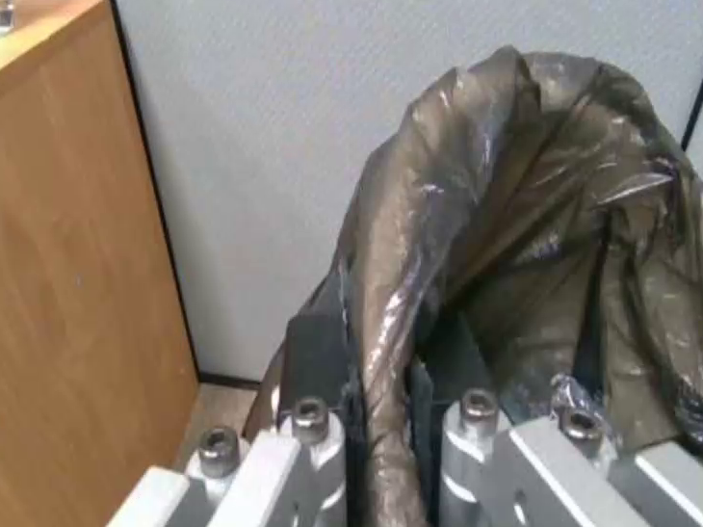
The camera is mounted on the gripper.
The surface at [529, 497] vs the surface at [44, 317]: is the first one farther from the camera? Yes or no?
No

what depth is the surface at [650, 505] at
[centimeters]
8

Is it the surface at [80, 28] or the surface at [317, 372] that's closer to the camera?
surface at [317, 372]

